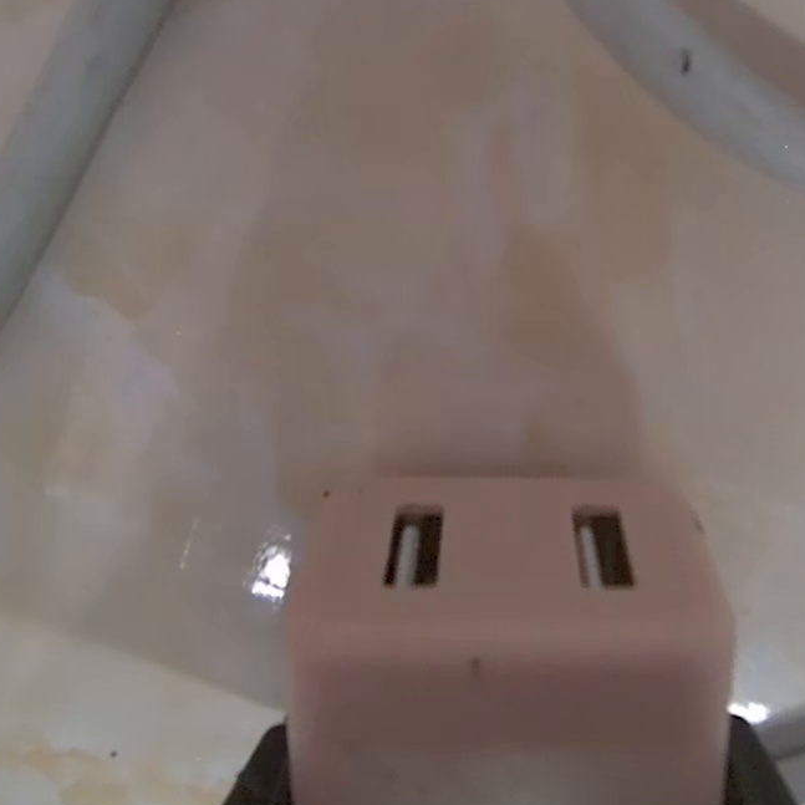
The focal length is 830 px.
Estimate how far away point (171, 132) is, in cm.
8.4
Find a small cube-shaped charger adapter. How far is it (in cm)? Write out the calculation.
Pixel: (509, 631)
Endpoints: (289, 746), (725, 746)
Apparent span = 725 - 289 = 436 px
Actual span: about 3.7 cm
Depth = focal length * actual span / apparent span = 830 * 3.7 / 436 = 7.0 cm
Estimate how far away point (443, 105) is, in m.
0.084
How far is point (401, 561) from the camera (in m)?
0.077
